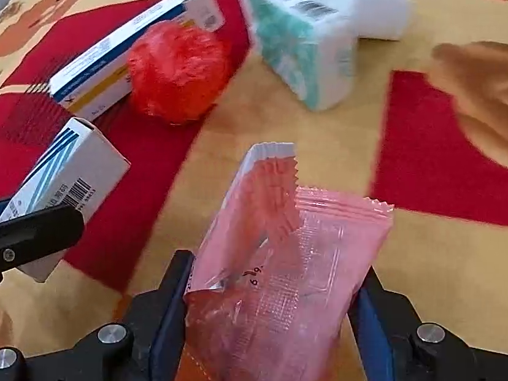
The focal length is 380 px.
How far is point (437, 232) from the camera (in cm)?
15.0
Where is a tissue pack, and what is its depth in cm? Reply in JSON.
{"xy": [308, 42], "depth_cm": 16.8}
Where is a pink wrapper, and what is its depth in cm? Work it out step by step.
Position in the image: (283, 281)
Edge pixels: (189, 276), (343, 321)
Size in the image = √((343 − 189)² + (321 − 276)²) = 160 px
Physical size ≈ 4.3 cm
Distance from the camera = focal length × physical size ÷ size in the image = 380 × 4.3 ÷ 160 = 10.2 cm
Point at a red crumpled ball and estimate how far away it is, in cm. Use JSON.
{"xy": [177, 71], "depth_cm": 17.6}
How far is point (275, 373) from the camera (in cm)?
9.0
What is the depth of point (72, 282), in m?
0.18
